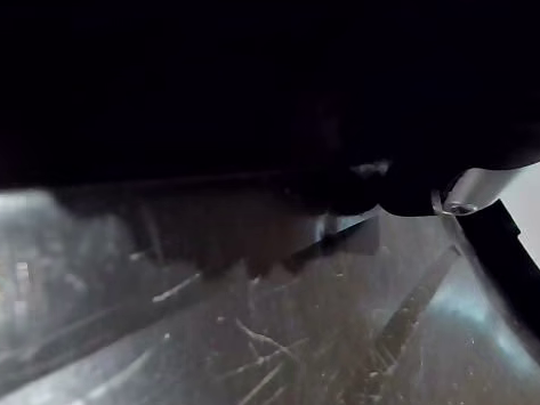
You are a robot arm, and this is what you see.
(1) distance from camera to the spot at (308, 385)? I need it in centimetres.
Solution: 8.7 cm
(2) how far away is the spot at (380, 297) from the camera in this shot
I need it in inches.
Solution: 4.6 in
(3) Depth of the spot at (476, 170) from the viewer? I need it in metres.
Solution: 0.076 m
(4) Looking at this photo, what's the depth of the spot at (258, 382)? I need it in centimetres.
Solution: 9.6 cm
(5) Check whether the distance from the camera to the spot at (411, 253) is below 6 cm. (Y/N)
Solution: N
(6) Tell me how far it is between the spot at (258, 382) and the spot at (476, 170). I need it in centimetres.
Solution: 8.1 cm
